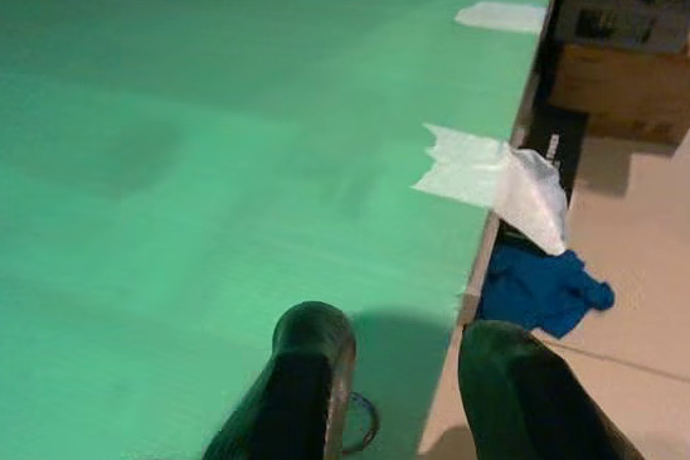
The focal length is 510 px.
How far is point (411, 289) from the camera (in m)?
0.204
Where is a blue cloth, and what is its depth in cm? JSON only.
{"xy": [531, 290], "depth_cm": 84.7}
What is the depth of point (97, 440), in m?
0.175
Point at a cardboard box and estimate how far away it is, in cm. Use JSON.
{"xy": [637, 95], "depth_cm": 97.1}
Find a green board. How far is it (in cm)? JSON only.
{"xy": [190, 163], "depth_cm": 25.4}
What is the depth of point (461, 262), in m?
0.210
